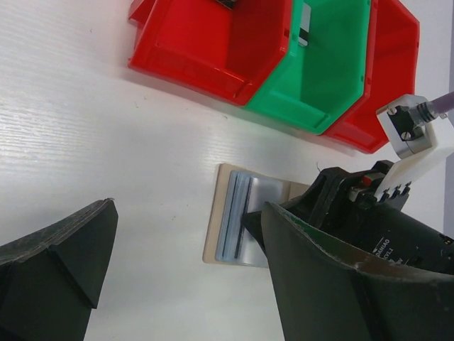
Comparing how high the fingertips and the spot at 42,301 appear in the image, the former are higher.
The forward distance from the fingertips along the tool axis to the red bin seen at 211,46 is 8.6 inches.
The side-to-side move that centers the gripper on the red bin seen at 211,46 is 0.6 inches to the right.
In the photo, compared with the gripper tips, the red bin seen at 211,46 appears higher.
